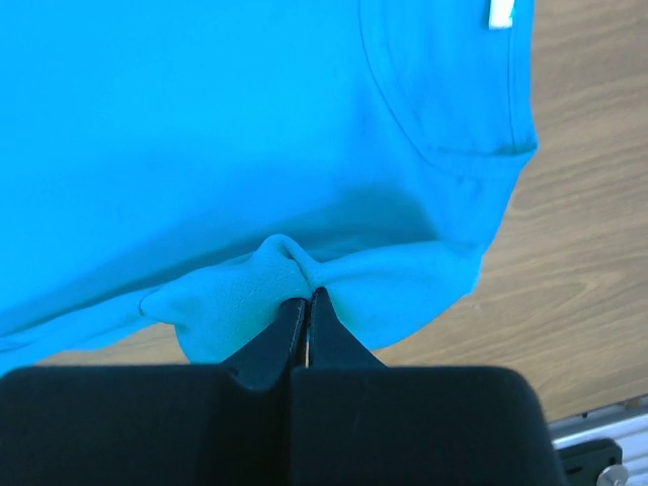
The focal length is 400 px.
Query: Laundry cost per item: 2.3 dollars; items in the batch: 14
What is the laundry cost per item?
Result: The laundry cost is 2.3 dollars per item.
Query: Can you tell how far the spot at column 589, row 274 is from the camera? In centimetres, please.
Result: 28.1 centimeters.
Query: What's the range from the camera to the spot at column 20, row 289? In centimetres, please.
Result: 22.3 centimeters.
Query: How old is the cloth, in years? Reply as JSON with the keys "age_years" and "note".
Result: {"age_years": null, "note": "The cloth's age can't be told from the photo."}
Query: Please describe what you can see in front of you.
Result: My dark gripper is pinching a fold of bright blue cloth, which looks like a garment with stitched seams. The cloth lies on a brown wood-grain surface, with a small white tag-like piece near the top. A metallic and black object is partly visible in the bottom right corner.
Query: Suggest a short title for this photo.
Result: Gripper pinching bright fabric
Query: Is distance camera to the spot at column 33, row 263 smaller than 9.6 centimeters? Reply YES or NO.
Result: NO.
Query: Depth of the point at column 456, row 152 from the viewer? In centimetres, please.
Result: 23.0 centimeters.
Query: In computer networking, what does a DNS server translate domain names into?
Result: IP addresses
